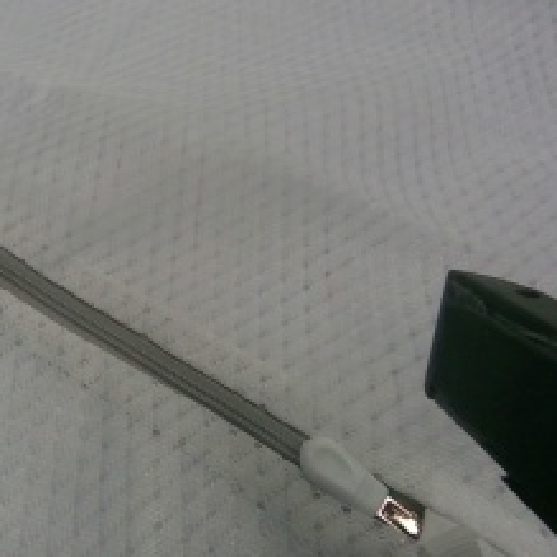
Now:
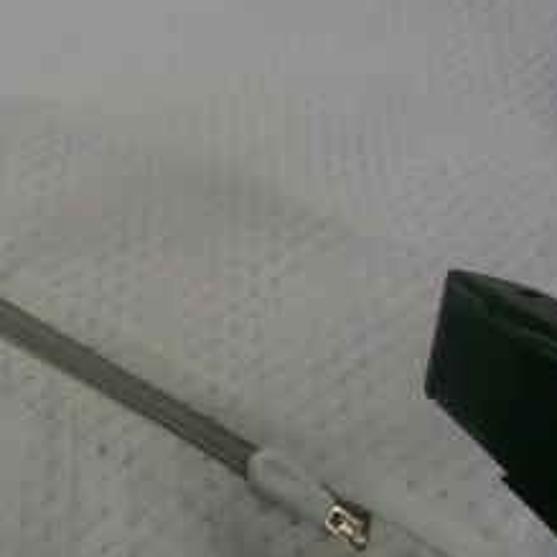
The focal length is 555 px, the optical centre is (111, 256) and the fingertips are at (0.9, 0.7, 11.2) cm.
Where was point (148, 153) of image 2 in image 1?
[202, 147]
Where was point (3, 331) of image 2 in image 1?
[59, 316]
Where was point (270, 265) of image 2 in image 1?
[322, 259]
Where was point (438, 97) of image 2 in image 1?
[496, 96]
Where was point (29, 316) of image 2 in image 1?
[84, 302]
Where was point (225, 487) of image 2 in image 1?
[276, 473]
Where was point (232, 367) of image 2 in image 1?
[284, 357]
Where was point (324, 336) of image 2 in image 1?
[376, 330]
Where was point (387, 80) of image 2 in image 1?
[443, 78]
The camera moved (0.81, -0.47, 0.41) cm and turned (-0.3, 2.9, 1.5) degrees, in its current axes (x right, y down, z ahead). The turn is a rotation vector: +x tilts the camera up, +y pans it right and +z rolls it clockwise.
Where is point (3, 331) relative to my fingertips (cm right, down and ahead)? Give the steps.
Match in image 1: (59, 316)
Lens distortion: small
With the camera's turn undone = (59, 316) rotated by (0.3, -2.9, -1.5) degrees = (32, 315)
Shift in x = 32 - 3 = 29 px
Pixels from centre = 32 - 111 = -79 px
Depth = (focal length × move right - pixels from centre × move ahead) / shift = (555 × 0.81 - (-79) × 0.41) / 29 = (449.55 - (-32.39)) / 29 = 481.94 / 29 = 16.6 cm
Right of the camera = (x - centre x) × depth / focal length = (3 - 111) × 16.6 / 555 = -3.2 cm
Down from the camera = (y - centre y) × depth / focal length = (331 - 256) × 16.6 / 555 = 2.2 cm
Offset = (right, down, depth) - fingertips = (-3.2, 2.2, 16.6) - (0.9, 0.7, 11.2) = (-4.1, 1.5, 5.4) cm
Between the fingers? no
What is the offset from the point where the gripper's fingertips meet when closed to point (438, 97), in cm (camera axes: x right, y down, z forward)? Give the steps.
Match in image 1: (496, 96)
Lens distortion: small
With the camera's turn undone = (496, 96) rotated by (0.3, -2.9, -1.5) degrees = (452, 89)
Shift in x = 452 - 438 = 14 px
Pixels from centre = 452 - 111 = 341 px
Depth = (focal length × move right - pixels from centre × move ahead) / shift = (555 × 0.81 - 341 × 0.41) / 14 = (449.55 - 139.81) / 14 = 309.74 / 14 = 22.1 cm
Right of the camera ≈ 13.2 cm
Down from the camera ≈ -6.4 cm
Offset = (right, down, depth) - fingertips = (13.2, -6.4, 22.1) - (0.9, 0.7, 11.2) = (12.3, -7.1, 10.9) cm
Between the fingers? no
